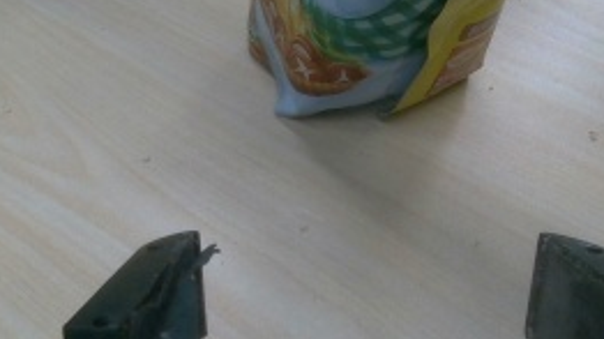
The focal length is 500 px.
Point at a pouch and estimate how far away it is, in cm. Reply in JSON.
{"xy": [374, 21], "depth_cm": 13.2}
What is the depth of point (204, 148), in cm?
17.3
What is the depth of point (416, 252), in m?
0.15
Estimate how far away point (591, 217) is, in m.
0.15
